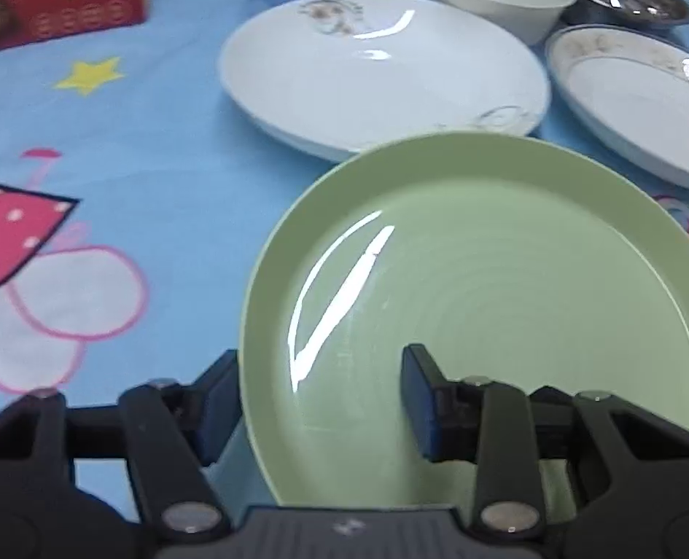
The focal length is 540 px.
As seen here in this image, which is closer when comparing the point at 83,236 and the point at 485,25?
the point at 83,236

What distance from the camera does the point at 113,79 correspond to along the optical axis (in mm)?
304

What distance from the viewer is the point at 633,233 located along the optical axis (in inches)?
7.10

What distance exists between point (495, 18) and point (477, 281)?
217 millimetres

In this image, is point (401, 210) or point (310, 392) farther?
point (401, 210)

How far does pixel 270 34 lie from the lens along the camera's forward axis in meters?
0.301

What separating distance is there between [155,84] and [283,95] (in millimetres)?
84

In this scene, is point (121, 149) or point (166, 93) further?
point (166, 93)

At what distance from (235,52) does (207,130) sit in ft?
0.157

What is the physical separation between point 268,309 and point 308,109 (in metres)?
0.157

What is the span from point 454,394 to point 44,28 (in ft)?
1.282

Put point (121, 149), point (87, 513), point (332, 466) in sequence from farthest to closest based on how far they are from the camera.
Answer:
1. point (121, 149)
2. point (332, 466)
3. point (87, 513)

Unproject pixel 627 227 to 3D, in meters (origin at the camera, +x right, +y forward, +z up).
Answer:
(0.104, 0.182, 0.018)

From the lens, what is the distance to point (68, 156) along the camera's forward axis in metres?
0.256

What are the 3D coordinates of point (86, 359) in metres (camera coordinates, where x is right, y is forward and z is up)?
(-0.096, 0.185, -0.031)

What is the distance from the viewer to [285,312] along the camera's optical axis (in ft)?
0.552

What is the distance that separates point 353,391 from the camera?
0.159m

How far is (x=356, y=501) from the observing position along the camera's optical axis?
142mm

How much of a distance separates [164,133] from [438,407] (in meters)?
0.220

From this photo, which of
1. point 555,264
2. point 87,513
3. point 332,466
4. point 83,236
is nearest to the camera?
point 87,513

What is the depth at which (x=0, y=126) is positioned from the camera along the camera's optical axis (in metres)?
0.272

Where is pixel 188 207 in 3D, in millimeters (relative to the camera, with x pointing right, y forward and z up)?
(-70, 236, 32)

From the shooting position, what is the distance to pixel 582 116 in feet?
0.877
